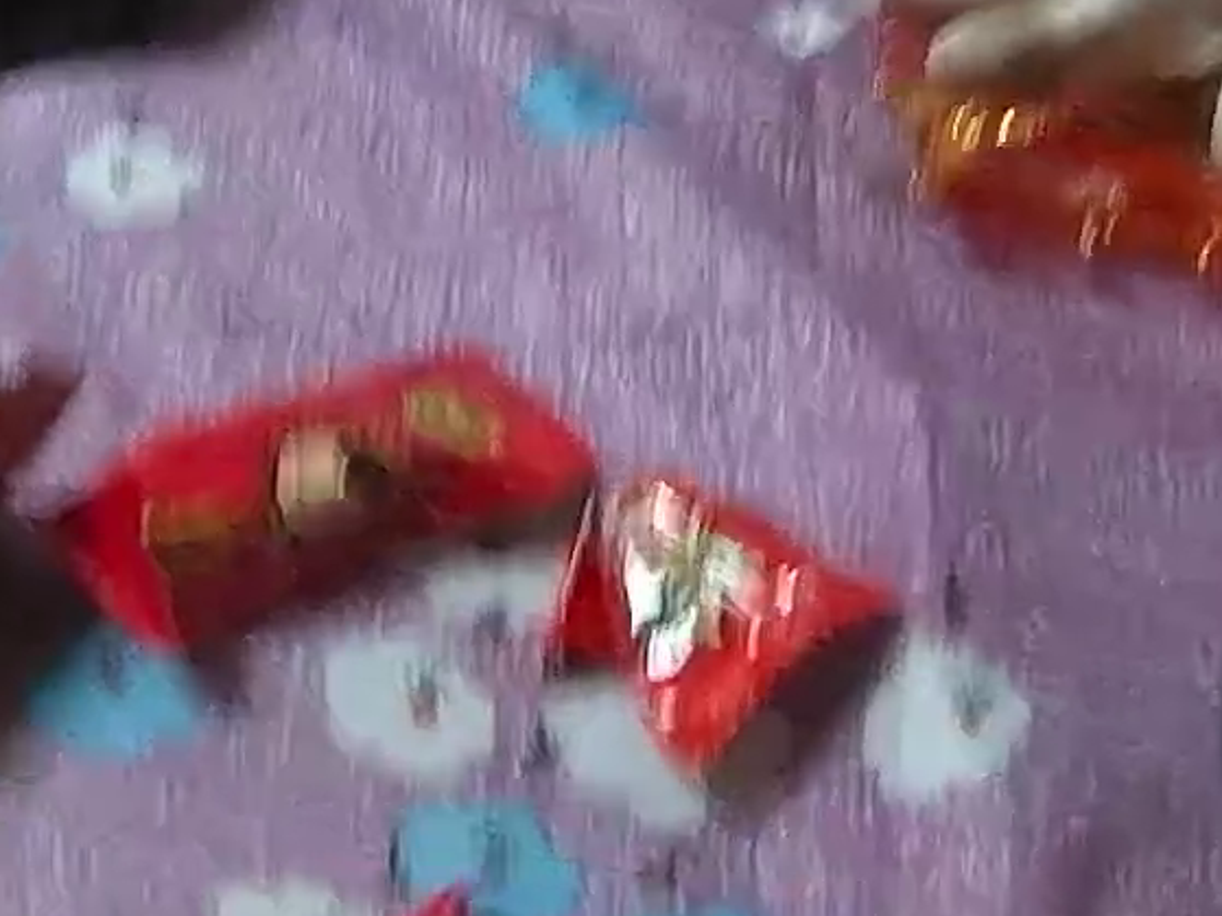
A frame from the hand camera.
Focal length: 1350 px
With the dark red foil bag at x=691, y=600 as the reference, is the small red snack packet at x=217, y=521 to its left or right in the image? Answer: left
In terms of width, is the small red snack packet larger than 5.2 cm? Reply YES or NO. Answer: NO
